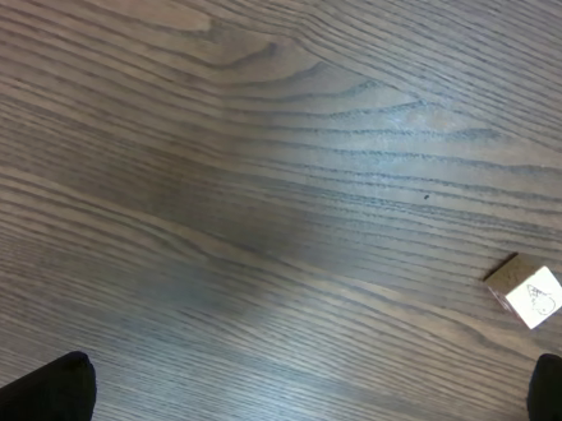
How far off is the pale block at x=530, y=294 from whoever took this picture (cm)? 24.9 centimeters
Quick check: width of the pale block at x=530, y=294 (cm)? 3.4 centimeters
